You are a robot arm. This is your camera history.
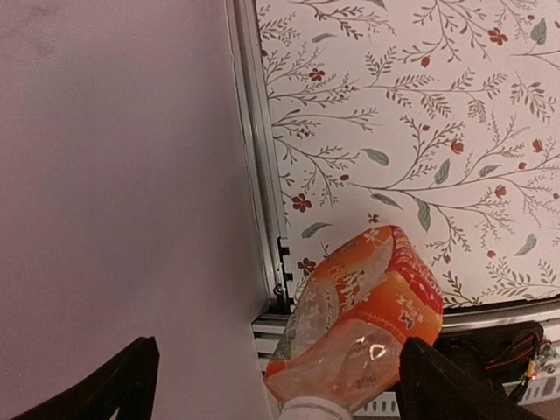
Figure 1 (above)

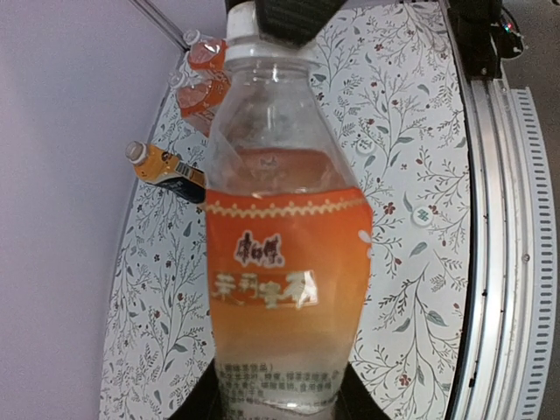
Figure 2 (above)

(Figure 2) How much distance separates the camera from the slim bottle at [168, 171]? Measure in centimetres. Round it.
It's about 40 cm away.
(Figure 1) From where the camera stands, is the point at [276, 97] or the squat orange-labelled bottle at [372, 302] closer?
The closer one is the squat orange-labelled bottle at [372, 302].
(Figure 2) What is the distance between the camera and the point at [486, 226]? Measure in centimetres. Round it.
35 cm from the camera.
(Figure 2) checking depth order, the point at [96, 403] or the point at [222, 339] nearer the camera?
The point at [222, 339] is closer to the camera.
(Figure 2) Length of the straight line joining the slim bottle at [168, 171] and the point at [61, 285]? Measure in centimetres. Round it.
~40 cm
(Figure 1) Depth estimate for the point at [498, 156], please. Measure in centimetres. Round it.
21 cm.
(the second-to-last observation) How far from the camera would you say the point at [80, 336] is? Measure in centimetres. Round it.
Roughly 14 cm from the viewpoint.
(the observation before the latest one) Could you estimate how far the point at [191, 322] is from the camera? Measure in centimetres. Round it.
Maybe 24 cm.
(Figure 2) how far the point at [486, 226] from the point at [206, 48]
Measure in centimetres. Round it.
Looks like 54 cm.
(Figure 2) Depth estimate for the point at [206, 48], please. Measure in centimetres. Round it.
It's roughly 48 cm from the lens.
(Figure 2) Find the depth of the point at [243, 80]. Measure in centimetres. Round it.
Around 8 cm.
